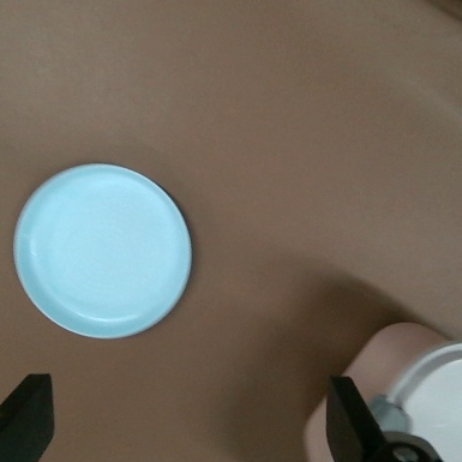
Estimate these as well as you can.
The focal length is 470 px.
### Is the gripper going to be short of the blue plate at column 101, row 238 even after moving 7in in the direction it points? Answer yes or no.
Yes

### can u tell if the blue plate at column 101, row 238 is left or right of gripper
Left

